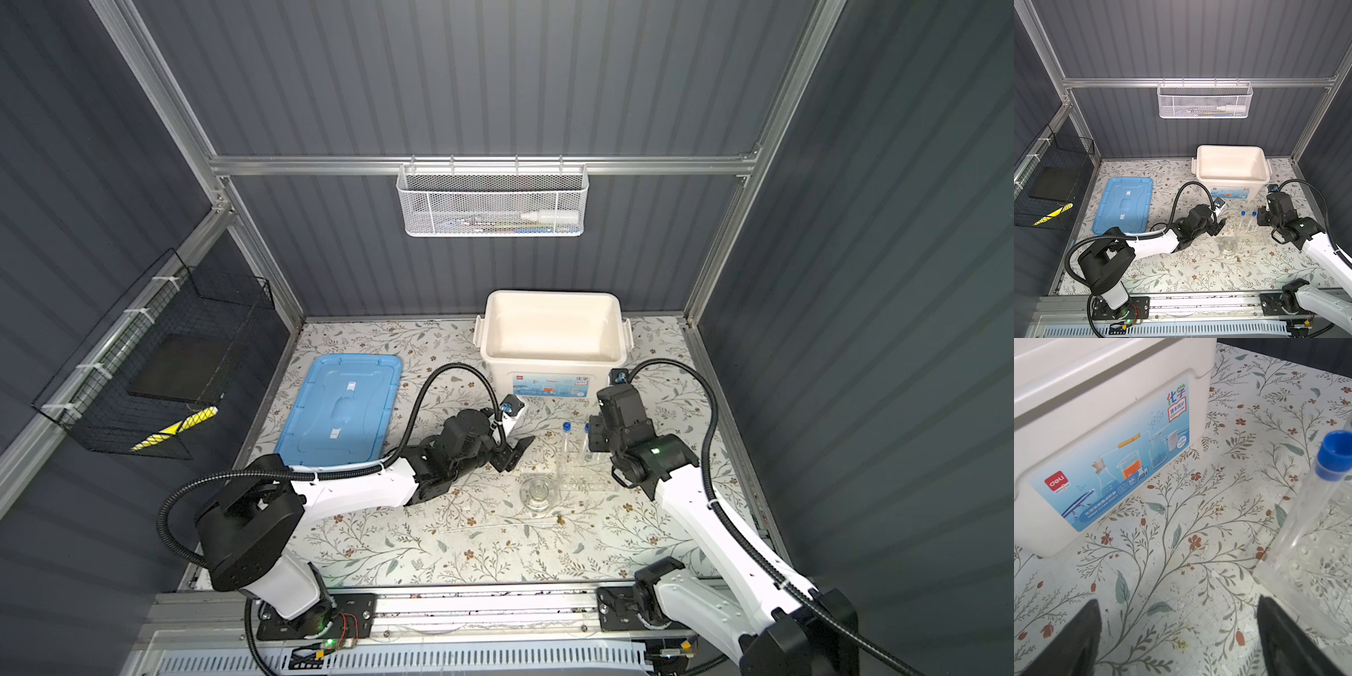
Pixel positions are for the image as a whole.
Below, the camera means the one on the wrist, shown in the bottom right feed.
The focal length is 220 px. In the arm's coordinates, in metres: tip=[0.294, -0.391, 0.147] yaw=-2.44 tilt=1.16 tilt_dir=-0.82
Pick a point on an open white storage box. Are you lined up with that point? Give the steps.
Open white storage box: pixel (1036, 426)
Spot straight below the gripper: (1192, 645)
Gap right in the image ≈ -0.096 m
Gap up in the image ≈ 0.106 m
Image right, in the arm's axes = (cos(yaw), sin(yaw)) = (cos(-2.44), sin(-2.44)) = (-0.764, -0.645)
Image up, in the arm's axes = (-sin(yaw), cos(yaw)) = (0.645, -0.764)
Move = gap right · image right + gap up · image up = -0.096 · (-0.764, -0.645) + 0.106 · (0.645, -0.764) = (0.142, -0.019) m
New position = tip + move = (0.294, -0.391) + (0.142, -0.019) = (0.436, -0.410) m
Distance to move = √(0.142² + (-0.019)²) = 0.143 m
Lined up (within 0.02 m)? 0.143 ≥ 0.02, so no
